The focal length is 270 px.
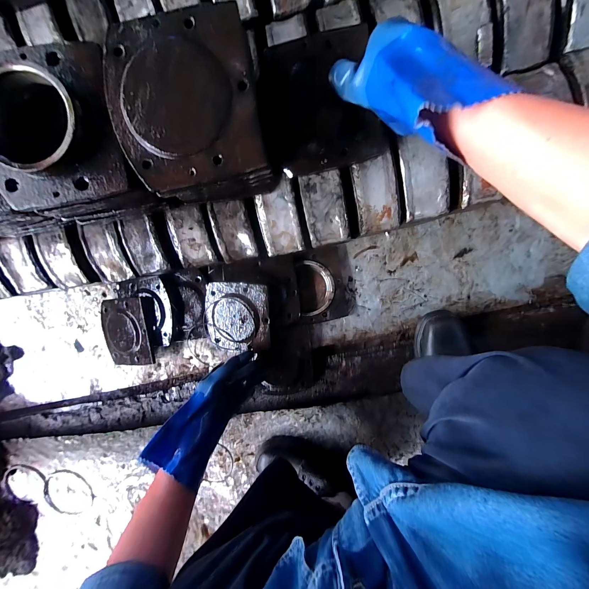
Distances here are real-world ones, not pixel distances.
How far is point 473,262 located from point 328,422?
1.485ft

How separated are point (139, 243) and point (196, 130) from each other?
234 millimetres

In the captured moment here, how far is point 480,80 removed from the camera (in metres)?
0.217

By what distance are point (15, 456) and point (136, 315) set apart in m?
0.623

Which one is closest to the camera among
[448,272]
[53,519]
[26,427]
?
[448,272]

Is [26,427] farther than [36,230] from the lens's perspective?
Yes

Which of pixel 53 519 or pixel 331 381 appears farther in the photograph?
pixel 53 519

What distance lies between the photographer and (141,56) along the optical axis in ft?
0.878

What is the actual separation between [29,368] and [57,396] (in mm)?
110

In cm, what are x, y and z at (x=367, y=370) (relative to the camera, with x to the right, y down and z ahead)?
(15.5, 16.0, 56.5)

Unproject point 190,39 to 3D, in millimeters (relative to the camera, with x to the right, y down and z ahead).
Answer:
(-103, -252, 265)

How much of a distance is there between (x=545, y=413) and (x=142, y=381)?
73.0 cm

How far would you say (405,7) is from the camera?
0.357m

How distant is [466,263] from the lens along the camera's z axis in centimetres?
54.6

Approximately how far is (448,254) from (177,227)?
1.697ft

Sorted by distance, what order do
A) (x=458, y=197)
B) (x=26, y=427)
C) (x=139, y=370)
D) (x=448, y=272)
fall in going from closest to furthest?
(x=458, y=197), (x=448, y=272), (x=139, y=370), (x=26, y=427)

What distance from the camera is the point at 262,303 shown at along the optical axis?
0.535 metres

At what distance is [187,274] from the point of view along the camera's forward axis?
23.38 inches

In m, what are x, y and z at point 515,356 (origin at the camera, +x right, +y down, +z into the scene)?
(0.161, 0.045, 0.195)

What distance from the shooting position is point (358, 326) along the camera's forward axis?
58.2 cm

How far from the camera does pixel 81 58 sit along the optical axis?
279 millimetres

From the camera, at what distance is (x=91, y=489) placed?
75.2 centimetres
